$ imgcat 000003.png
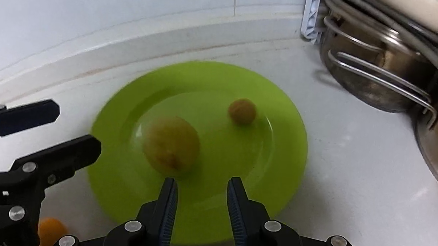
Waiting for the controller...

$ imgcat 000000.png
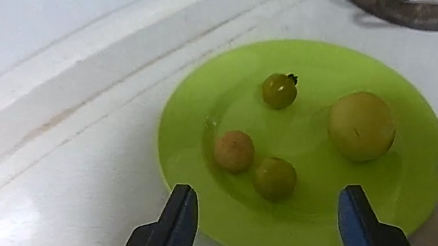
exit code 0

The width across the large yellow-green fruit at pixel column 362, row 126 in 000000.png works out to 48 millimeters.
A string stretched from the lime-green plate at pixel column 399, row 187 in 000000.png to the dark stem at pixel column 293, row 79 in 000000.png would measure 125 millimeters.
